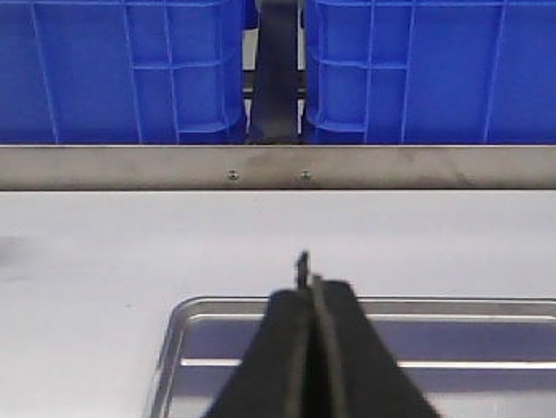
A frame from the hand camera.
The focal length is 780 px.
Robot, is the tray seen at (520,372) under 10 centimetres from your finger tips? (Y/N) N
